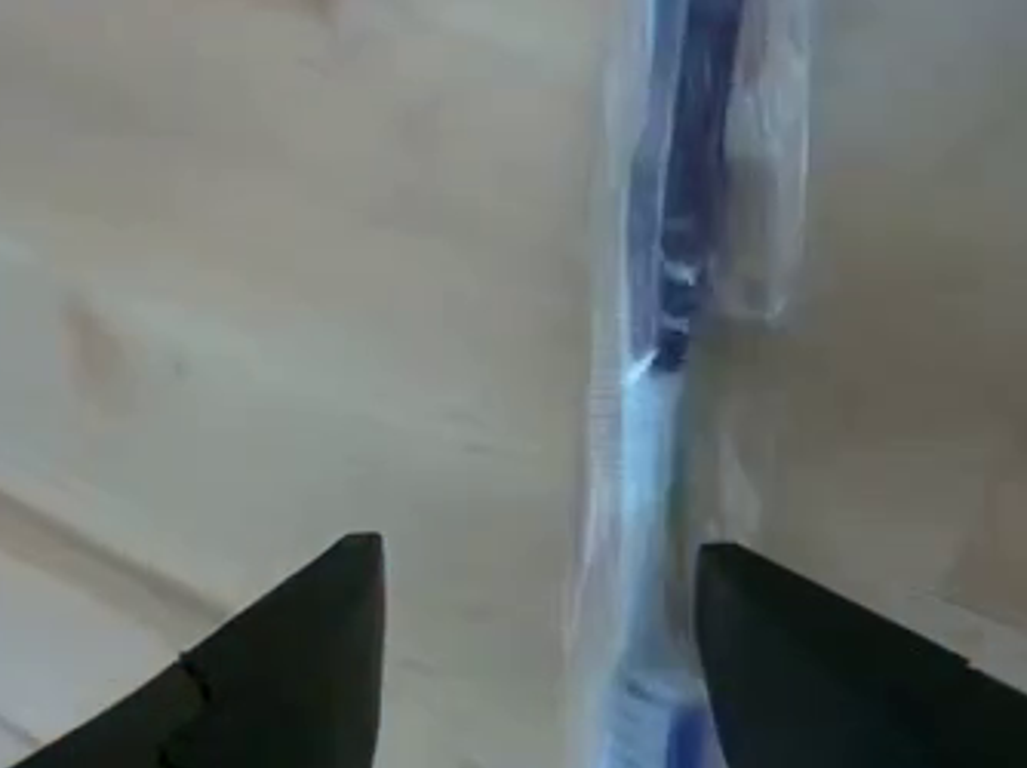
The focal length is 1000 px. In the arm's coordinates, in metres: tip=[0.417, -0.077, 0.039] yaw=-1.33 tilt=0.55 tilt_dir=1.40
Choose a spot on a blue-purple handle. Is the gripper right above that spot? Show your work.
Blue-purple handle: at (681, 305)
Going straight down, the gripper lands at: (609, 536)
Error right in the picture ≈ 0.009 m
Error up in the picture ≈ 0.030 m
Picture right, in the arm's axes = (cos(yaw), sin(yaw)) = (cos(-1.33), sin(-1.33)) = (0.238, -0.971)
Picture up, in the arm's axes = (-sin(yaw), cos(yaw)) = (0.971, 0.238)
Move = error right × picture right + error up × picture up = 0.009 × (0.238, -0.971) + 0.030 × (0.971, 0.238) = (0.031, -0.002) m
New position = tip + move = (0.417, -0.077) + (0.031, -0.002) = (0.448, -0.079) m
Length of the move = √(0.031² + (-0.002)²) = 0.031 m
Lined up (within 0.02 m)? 0.031 ≥ 0.02, so no
